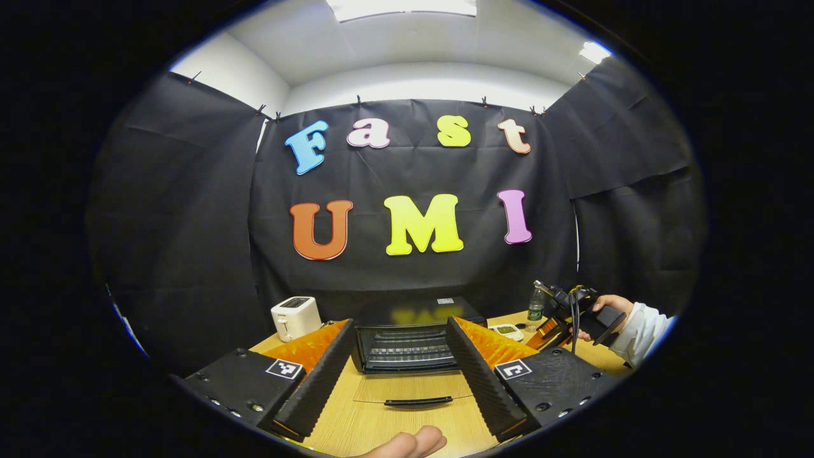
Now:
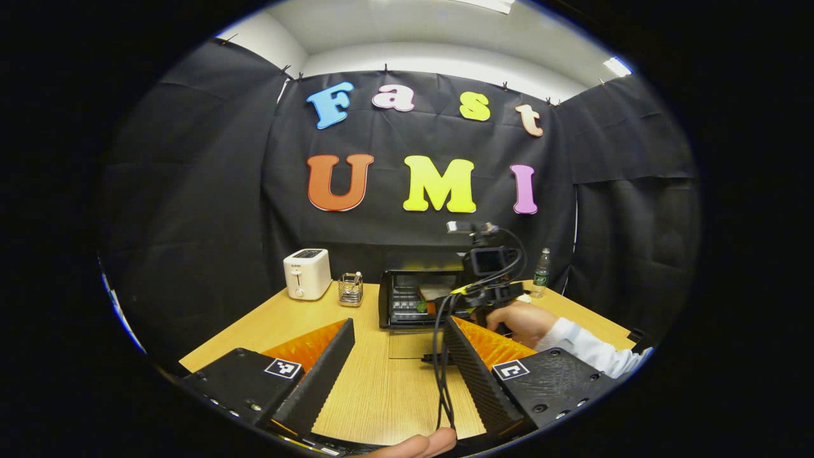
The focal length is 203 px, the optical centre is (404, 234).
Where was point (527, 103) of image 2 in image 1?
[510, 117]
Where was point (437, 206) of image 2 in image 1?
[422, 248]
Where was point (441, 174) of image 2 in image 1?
[423, 213]
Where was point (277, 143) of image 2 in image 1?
[261, 192]
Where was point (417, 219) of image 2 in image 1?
[402, 263]
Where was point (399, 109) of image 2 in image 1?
[374, 146]
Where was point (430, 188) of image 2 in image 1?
[413, 230]
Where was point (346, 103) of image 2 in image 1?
[322, 144]
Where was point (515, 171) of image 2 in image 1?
[503, 198]
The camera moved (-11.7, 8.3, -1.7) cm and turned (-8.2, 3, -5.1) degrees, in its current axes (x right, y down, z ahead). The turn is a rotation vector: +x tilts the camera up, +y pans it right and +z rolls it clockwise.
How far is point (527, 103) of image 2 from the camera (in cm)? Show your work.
Match in image 1: (510, 117)
Lens distortion: too large to triangulate
Depth ≈ 84.7 cm
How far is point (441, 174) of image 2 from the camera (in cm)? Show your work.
Match in image 1: (423, 213)
Lens distortion: too large to triangulate
Depth ≈ 88.1 cm
